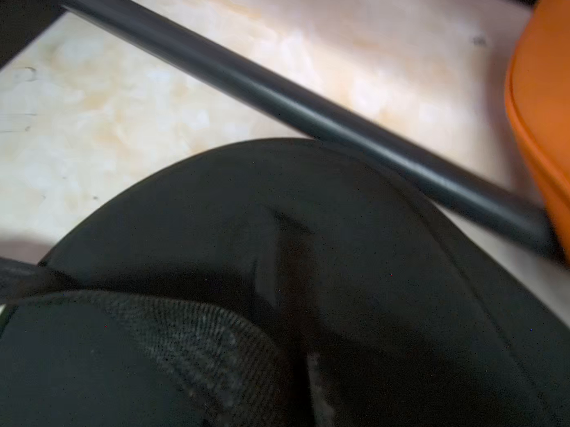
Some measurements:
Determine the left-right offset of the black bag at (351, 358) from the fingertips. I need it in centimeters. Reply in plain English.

The left/right gap between the gripper fingers and the black bag at (351, 358) measures 2.9 centimeters to the right.

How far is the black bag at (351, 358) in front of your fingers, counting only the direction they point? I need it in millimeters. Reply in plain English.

Along the tool axis, the black bag at (351, 358) sits beyond the tool tip by 13 millimeters.

